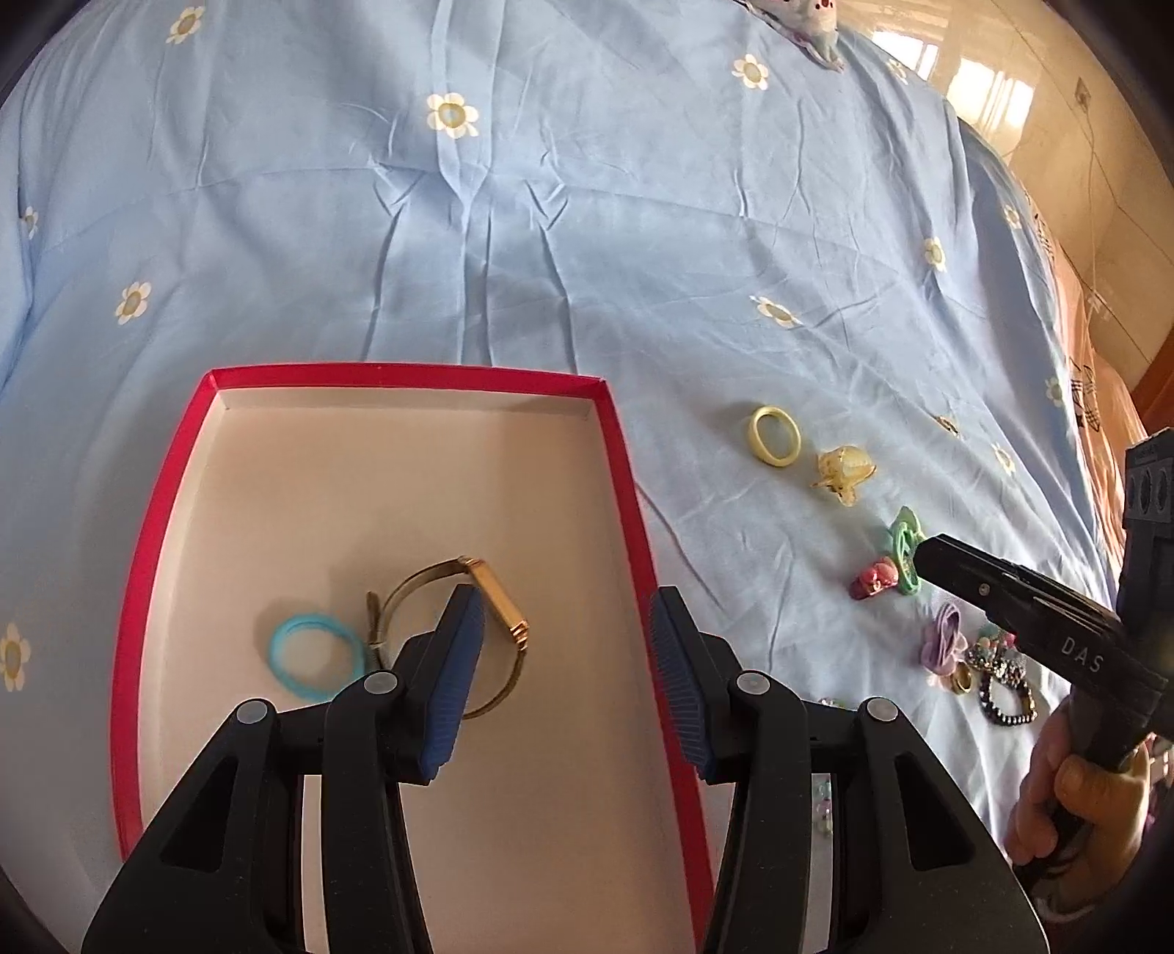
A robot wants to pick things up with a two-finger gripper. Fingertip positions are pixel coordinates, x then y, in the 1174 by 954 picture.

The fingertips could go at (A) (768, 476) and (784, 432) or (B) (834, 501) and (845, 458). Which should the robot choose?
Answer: B

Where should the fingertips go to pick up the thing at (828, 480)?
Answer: [[812, 465], [866, 490]]

